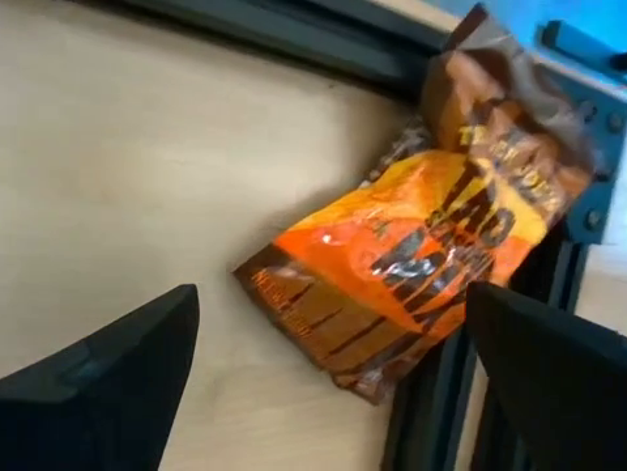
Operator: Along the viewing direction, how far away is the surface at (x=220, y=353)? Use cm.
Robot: The surface at (x=220, y=353) sits about 14.6 cm away.
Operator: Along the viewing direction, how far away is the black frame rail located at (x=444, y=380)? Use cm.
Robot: The black frame rail located at (x=444, y=380) sits about 17.7 cm away.
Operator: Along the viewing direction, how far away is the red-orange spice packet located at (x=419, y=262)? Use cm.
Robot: The red-orange spice packet located at (x=419, y=262) sits about 14.0 cm away.
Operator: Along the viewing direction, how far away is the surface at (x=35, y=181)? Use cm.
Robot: The surface at (x=35, y=181) sits about 11.3 cm away.
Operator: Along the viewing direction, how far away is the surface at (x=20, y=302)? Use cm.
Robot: The surface at (x=20, y=302) sits about 11.6 cm away.
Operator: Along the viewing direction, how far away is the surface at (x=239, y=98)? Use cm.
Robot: The surface at (x=239, y=98) sits about 13.7 cm away.
